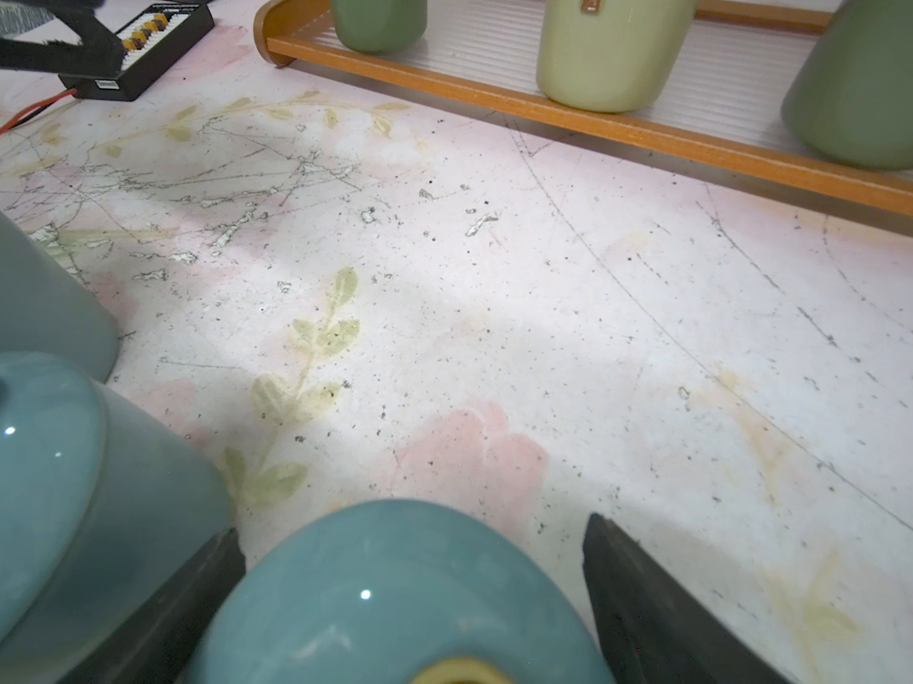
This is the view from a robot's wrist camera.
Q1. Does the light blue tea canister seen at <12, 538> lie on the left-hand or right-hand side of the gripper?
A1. left

